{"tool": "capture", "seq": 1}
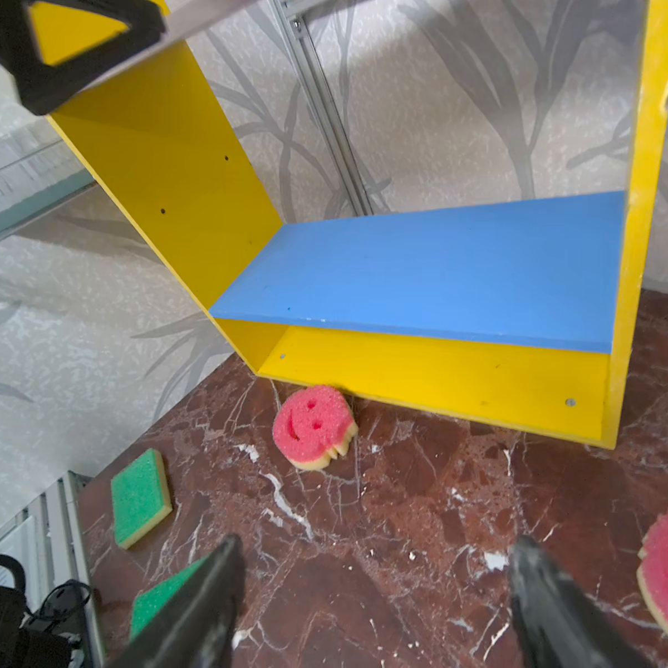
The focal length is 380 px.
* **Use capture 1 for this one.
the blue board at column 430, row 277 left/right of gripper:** right
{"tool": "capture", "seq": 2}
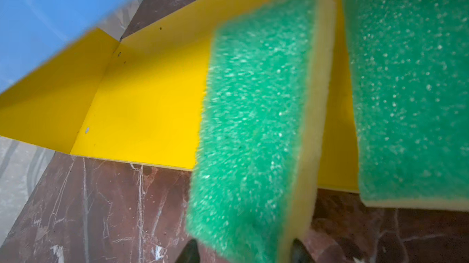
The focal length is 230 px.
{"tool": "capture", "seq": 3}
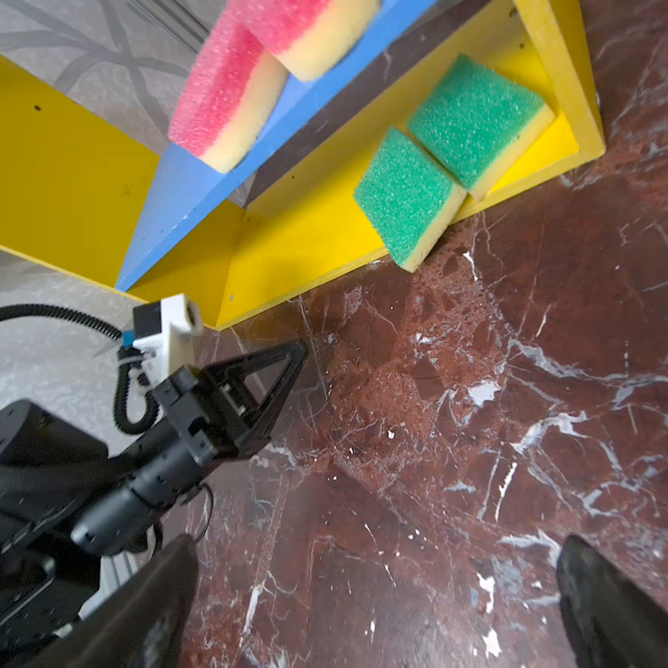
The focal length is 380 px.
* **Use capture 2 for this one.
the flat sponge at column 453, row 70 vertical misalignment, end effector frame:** up: 6 centimeters
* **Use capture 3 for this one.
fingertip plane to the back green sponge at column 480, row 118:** 25 centimeters
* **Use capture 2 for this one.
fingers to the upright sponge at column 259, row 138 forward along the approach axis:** 4 centimeters
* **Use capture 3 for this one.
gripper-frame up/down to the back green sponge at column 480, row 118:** up: 10 centimeters
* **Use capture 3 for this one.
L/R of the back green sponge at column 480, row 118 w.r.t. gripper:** right
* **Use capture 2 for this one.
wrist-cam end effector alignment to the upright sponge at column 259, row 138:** right: 1 centimeter, up: 2 centimeters
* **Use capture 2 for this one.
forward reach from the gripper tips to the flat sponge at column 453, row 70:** 3 centimeters
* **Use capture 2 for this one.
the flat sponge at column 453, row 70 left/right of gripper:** right
